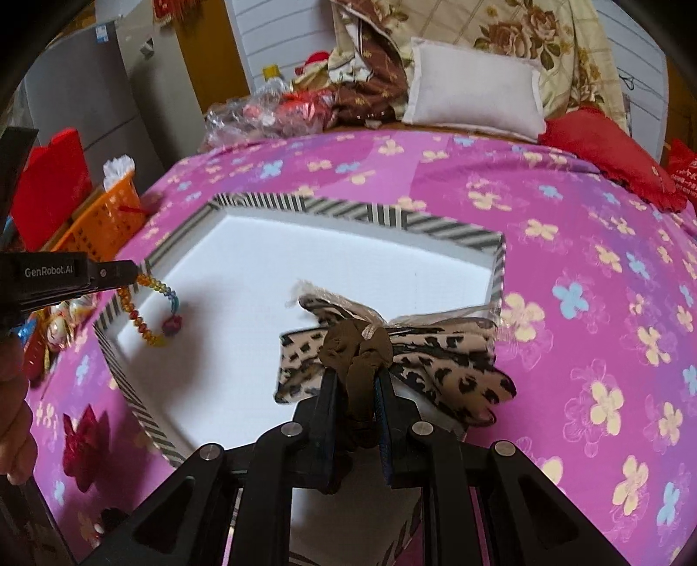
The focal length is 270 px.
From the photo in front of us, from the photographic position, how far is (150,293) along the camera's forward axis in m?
0.248

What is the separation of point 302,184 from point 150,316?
26.2cm

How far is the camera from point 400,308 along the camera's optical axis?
0.599 ft

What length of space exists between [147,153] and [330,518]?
1497mm

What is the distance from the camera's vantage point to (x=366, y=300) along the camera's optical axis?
0.192m

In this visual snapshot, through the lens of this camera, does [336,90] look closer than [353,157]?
No

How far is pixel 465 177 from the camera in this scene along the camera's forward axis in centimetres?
28.7

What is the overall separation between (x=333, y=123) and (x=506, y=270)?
70.7cm

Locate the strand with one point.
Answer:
[153, 311]

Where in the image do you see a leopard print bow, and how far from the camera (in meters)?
(440,362), 0.116 meters

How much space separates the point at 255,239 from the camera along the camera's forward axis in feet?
0.873

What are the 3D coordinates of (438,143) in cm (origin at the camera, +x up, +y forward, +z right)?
(27.7, 36.9, 14.5)

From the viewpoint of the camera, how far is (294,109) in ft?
2.010

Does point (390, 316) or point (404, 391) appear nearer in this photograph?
point (404, 391)

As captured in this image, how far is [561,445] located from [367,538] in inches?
4.72

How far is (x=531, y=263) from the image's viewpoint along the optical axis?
0.192 meters

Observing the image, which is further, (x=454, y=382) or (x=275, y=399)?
(x=275, y=399)

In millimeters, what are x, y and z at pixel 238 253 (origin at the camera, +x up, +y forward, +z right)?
(59, 258, -117)

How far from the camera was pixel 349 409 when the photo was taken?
11.3cm
